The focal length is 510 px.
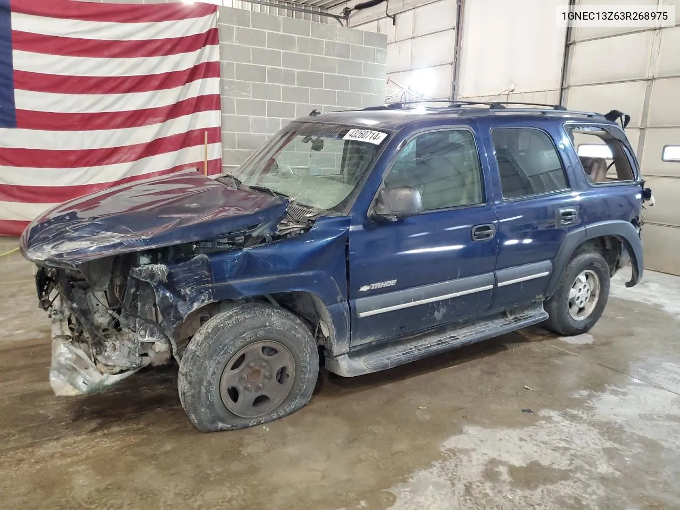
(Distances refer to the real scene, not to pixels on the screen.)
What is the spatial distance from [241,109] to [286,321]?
501 centimetres

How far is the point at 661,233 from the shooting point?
26.0 ft

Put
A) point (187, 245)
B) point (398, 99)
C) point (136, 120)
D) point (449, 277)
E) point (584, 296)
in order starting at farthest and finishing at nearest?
point (398, 99)
point (136, 120)
point (584, 296)
point (449, 277)
point (187, 245)

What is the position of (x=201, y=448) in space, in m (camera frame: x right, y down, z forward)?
(-0.77, 1.08, 2.84)

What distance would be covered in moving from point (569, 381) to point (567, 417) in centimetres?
60

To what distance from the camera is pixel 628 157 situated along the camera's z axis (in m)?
4.75

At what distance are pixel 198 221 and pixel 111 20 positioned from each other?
16.6 ft

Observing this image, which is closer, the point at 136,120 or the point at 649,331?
the point at 649,331

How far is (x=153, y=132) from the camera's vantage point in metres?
6.89

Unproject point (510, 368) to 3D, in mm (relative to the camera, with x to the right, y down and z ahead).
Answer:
(1365, 907, 4066)

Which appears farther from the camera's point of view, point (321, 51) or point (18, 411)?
point (321, 51)

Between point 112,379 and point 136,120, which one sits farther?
point 136,120

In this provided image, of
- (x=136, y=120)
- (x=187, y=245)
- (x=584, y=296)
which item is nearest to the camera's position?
(x=187, y=245)

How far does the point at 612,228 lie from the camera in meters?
4.48

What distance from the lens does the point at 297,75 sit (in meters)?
7.60

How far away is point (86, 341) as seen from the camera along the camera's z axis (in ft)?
9.73

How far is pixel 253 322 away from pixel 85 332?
0.97m

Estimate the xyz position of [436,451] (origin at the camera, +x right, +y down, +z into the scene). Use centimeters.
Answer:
(55, 113, 291)

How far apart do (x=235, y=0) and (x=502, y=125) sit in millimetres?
10905

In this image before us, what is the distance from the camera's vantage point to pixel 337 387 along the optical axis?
3.64 m

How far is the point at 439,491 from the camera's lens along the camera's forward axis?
2.57m

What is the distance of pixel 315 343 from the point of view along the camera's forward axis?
10.6ft

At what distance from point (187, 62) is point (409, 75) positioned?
7652mm
